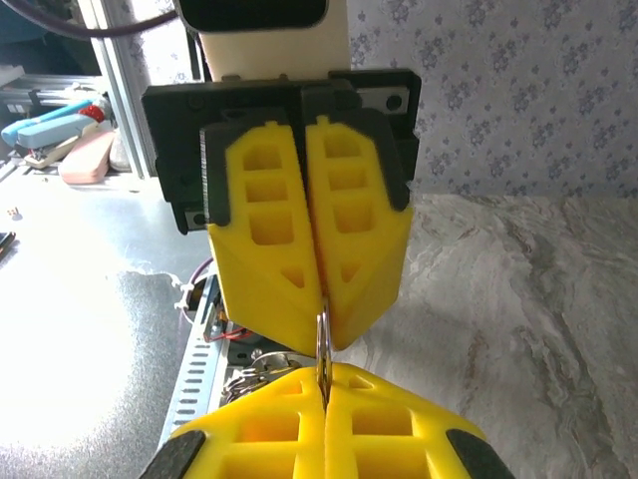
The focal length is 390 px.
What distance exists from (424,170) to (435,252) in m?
0.222

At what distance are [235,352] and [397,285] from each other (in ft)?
1.200

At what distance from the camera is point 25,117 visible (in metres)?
0.995

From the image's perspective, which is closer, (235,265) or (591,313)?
(235,265)

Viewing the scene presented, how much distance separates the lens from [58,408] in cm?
38.5

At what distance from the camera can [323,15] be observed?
120mm

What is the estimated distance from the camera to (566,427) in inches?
15.15

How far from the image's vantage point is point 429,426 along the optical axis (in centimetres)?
6.4

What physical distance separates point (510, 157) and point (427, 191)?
0.537 ft

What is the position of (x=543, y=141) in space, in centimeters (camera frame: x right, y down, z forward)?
(40.9, -18.1, 70.7)

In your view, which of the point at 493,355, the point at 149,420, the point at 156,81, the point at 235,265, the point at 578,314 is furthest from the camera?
the point at 156,81

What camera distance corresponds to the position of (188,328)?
464mm

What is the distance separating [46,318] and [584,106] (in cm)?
87.9

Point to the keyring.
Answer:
(322, 340)

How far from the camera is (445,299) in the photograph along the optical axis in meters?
0.512

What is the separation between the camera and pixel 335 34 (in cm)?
13.1

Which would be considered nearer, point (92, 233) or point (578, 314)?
point (578, 314)

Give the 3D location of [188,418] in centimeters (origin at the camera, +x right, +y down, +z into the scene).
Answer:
(-13.0, 17.6, 38.2)
